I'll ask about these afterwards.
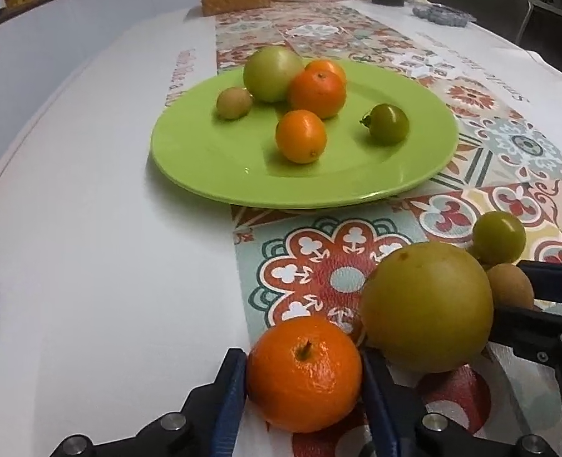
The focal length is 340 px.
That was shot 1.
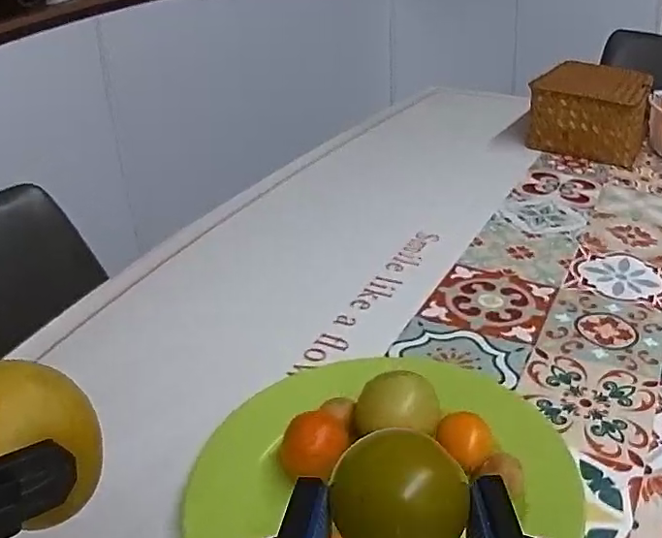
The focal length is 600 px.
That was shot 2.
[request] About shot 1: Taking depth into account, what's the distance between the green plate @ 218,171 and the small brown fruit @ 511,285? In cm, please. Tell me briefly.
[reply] Close to 16.9 cm.
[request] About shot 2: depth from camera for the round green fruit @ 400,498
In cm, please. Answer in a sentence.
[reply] I'd estimate 10.8 cm.
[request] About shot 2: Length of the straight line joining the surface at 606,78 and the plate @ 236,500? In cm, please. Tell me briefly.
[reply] approx 81.6 cm
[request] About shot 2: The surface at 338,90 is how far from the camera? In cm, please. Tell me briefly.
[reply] 174.8 cm, roughly.
